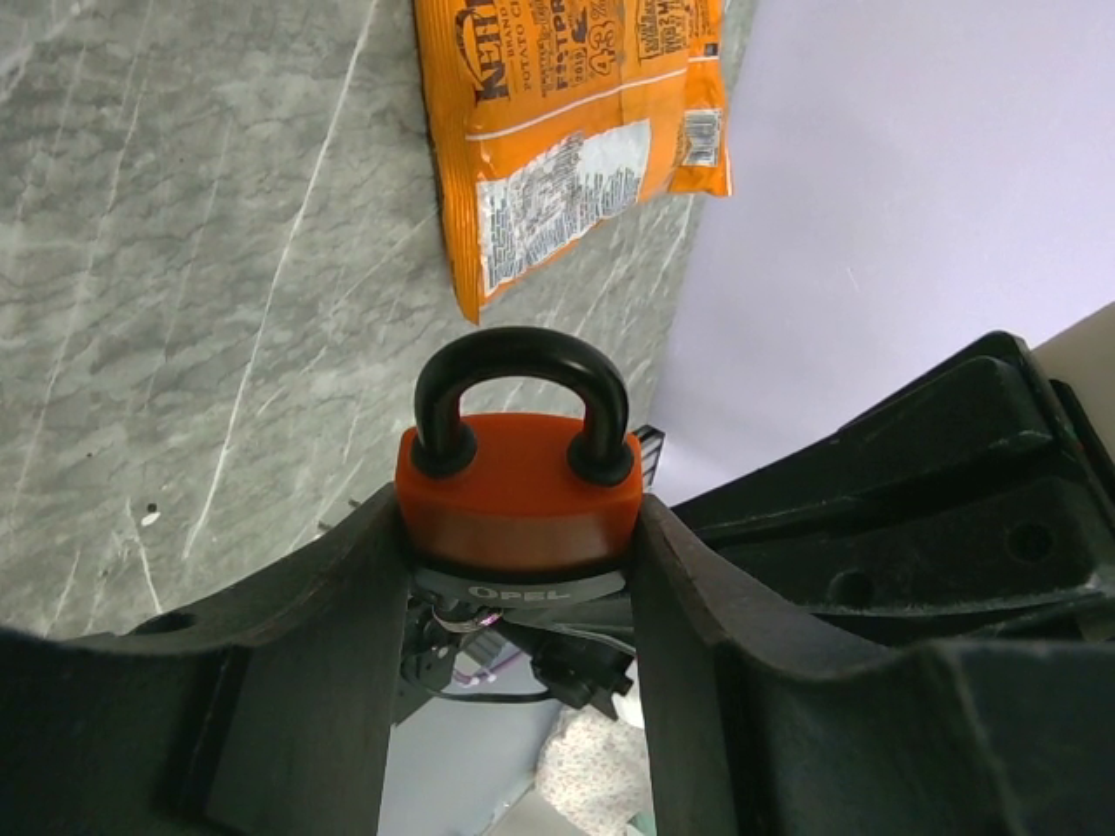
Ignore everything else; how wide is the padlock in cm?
4.3
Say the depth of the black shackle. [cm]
10.0
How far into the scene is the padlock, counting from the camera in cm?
11.5
